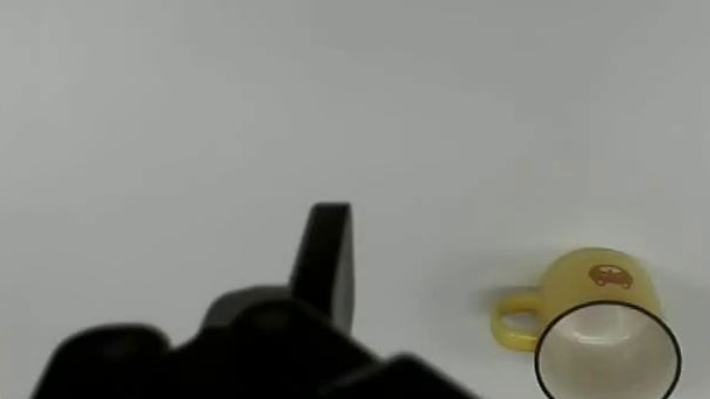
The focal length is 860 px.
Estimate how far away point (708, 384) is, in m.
0.670
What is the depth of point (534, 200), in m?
0.626
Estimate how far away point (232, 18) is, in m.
0.598
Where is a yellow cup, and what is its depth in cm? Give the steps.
Position in the image: (605, 348)
Opposite edges: (538, 382), (656, 296)
Size in the image = sqrt((656 - 538)^2 + (382 - 296)^2) = 146 px
True size ≈ 9.9 cm
Depth = focal length * true size / size in the image = 860 * 9.9 / 146 = 58.3 cm
